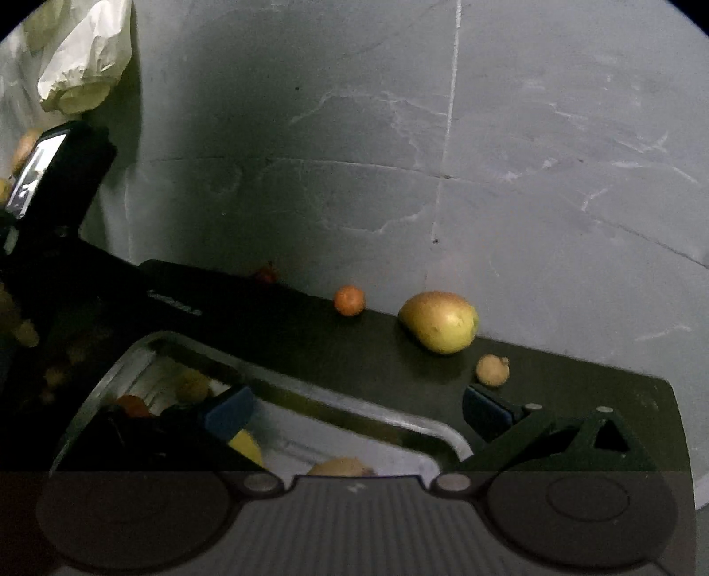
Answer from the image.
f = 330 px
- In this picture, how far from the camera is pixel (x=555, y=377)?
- Its depth is about 250 mm.
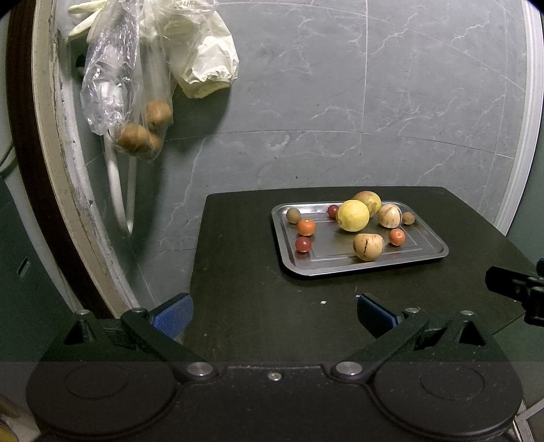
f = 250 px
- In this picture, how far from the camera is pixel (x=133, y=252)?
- Its depth is about 619 mm.
